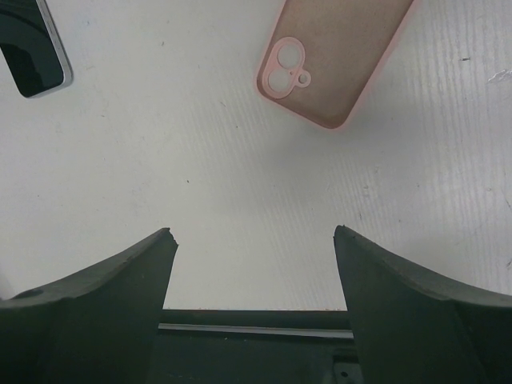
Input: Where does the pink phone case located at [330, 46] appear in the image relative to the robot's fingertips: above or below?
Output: above
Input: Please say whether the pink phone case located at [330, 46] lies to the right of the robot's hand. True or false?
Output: true
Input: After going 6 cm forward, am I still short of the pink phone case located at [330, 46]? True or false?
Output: true
